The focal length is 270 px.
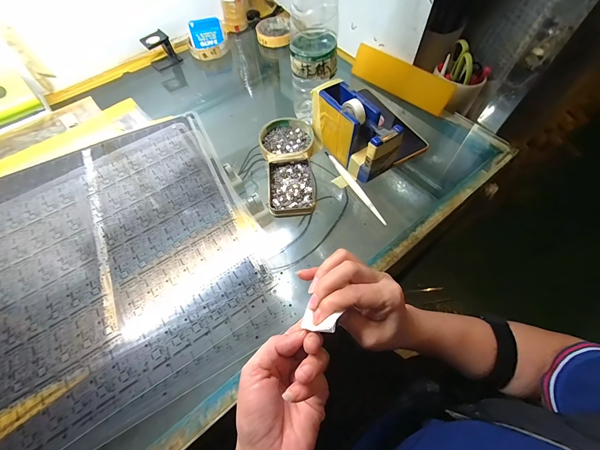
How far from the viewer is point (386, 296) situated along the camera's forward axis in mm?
237

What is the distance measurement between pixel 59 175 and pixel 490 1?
0.720 metres

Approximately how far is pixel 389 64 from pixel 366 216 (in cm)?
27.5

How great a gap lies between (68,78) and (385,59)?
1.964ft

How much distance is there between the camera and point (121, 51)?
0.558m

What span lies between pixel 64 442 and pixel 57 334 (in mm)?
102

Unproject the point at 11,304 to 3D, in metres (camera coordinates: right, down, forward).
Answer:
(-0.329, 0.091, 0.312)

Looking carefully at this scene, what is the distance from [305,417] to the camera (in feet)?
0.723

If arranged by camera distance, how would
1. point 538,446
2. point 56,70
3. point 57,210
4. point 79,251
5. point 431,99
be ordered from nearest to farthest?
point 538,446, point 79,251, point 57,210, point 431,99, point 56,70

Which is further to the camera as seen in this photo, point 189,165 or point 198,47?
point 198,47

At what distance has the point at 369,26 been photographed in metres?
0.488

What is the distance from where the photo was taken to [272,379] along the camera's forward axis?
0.737ft

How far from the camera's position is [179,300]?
30.4 cm

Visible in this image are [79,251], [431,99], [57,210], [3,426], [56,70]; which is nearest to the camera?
[3,426]

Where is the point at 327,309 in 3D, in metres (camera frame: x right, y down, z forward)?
(0.023, 0.070, 0.228)

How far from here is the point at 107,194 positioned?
387 millimetres

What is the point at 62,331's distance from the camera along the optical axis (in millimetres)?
295

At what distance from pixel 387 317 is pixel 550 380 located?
183 mm

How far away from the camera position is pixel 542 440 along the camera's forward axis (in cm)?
19.0

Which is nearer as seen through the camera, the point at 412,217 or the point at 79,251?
the point at 79,251

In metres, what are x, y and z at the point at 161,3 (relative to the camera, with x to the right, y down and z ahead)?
(-0.281, -0.450, 0.554)

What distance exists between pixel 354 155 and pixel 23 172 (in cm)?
50.1

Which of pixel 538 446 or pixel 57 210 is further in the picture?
pixel 57 210
